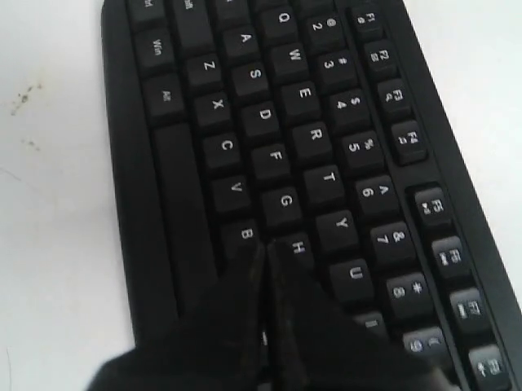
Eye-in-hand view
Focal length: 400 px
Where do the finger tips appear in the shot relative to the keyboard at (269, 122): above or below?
below
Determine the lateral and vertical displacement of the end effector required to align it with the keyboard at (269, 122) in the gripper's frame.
right: 0.1 in, up: 1.4 in
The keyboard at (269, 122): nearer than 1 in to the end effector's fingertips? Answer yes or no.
no
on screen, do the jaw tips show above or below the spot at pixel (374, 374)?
above
